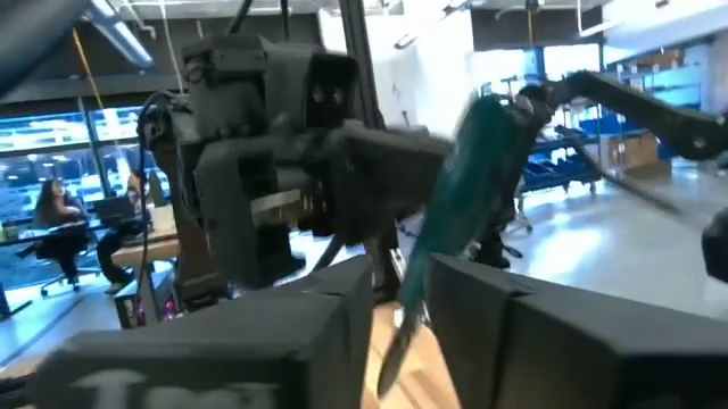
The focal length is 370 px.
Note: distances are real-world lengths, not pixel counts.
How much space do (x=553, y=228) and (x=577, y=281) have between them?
1.49 meters

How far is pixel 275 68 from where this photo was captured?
8.03 inches

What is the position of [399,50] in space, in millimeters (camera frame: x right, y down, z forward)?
(416, -1979, 4608)

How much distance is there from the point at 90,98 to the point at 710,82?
6.88m

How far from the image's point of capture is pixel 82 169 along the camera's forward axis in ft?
12.33

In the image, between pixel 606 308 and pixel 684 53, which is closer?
pixel 606 308

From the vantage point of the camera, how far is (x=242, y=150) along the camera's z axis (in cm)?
15.0

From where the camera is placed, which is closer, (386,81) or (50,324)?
(50,324)

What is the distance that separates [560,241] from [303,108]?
394.1 centimetres

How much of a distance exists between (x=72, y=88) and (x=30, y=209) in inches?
51.11

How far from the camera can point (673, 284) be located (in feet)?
7.97

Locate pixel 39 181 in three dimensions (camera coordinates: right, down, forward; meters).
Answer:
(-3.310, -0.274, 3.684)

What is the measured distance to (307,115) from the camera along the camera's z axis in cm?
20.0

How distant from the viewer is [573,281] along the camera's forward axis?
2.72m

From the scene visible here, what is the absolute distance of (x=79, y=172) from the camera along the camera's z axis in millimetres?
3755

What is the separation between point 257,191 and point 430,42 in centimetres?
502.4

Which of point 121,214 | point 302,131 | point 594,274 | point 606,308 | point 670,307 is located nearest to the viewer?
point 606,308

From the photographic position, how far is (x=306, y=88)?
0.20 m

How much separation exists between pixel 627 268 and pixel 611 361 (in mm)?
3383

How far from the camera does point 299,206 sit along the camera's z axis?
0.18 metres

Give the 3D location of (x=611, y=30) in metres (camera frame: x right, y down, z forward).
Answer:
(3.262, -2.377, 4.856)

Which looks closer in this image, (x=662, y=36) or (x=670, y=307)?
(x=670, y=307)

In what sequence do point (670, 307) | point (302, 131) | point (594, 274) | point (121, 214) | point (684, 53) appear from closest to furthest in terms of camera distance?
point (302, 131), point (670, 307), point (594, 274), point (121, 214), point (684, 53)
